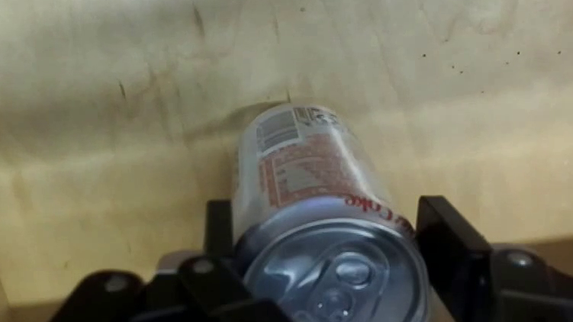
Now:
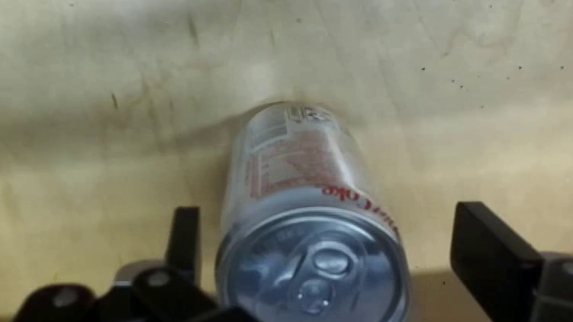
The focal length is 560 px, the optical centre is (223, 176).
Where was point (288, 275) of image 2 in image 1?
moved
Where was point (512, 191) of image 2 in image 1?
[512, 174]
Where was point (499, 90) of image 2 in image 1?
[498, 75]
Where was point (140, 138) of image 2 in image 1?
[147, 127]
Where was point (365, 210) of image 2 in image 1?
moved
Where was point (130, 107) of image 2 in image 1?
[137, 97]
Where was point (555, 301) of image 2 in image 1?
on the gripper
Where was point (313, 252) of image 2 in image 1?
moved
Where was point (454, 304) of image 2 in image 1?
hidden
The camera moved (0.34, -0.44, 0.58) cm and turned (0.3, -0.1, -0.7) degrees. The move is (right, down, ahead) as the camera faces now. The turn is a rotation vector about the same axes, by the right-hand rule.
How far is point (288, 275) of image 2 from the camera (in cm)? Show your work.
Same point in image 1: it moved, so can't triangulate
Depth by eye: about 15.5 cm
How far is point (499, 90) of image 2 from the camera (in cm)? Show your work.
Same point in image 1: (498, 75)
Lens distortion: small
Without the rotation = (498, 75) rotated by (-0.3, 0.1, 0.7) degrees = (500, 81)
Shift in y = 81 - 90 = -9 px, too small to triangulate
Depth by eye: about 23.5 cm
